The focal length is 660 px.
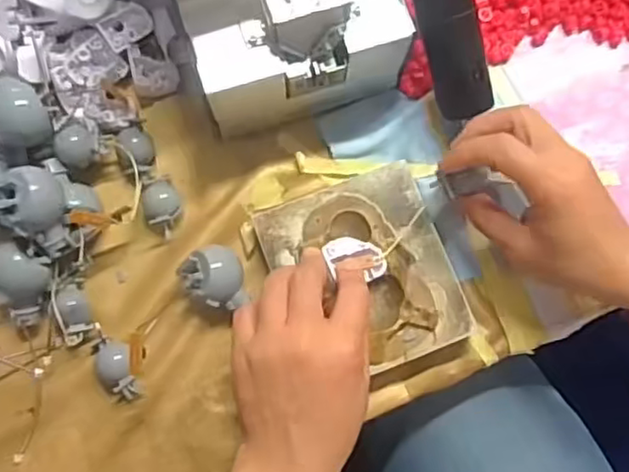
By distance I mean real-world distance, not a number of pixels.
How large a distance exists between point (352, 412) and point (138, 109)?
0.803ft

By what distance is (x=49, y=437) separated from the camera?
1.333 ft

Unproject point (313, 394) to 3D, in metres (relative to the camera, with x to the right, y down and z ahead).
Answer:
(-0.001, 0.078, 0.324)

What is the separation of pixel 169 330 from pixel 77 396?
0.225ft

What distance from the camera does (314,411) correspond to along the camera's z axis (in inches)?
12.78

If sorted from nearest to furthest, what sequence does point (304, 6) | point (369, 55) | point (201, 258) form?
point (304, 6) → point (201, 258) → point (369, 55)

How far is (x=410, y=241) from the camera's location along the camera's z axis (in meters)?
0.401

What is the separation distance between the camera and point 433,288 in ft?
1.306

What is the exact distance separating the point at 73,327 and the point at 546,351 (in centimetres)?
89.5

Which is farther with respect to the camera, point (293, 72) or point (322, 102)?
point (322, 102)

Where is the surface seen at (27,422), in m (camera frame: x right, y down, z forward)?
(-0.177, 0.115, 0.405)

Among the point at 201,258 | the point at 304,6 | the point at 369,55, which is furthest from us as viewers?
the point at 369,55

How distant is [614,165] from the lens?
1.450ft

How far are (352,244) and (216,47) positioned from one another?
13.9 cm

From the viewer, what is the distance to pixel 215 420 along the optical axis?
40.7 centimetres

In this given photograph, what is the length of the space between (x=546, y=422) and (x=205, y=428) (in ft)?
0.791

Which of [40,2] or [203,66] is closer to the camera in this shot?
[203,66]

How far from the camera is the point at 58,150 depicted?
0.405 m

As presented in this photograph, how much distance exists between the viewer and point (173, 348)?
1.355 feet

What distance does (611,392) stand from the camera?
3.363ft

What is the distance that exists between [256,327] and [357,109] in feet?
0.589

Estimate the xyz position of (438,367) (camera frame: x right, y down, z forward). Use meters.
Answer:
(0.078, 0.083, 0.416)

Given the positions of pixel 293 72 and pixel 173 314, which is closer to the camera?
pixel 293 72
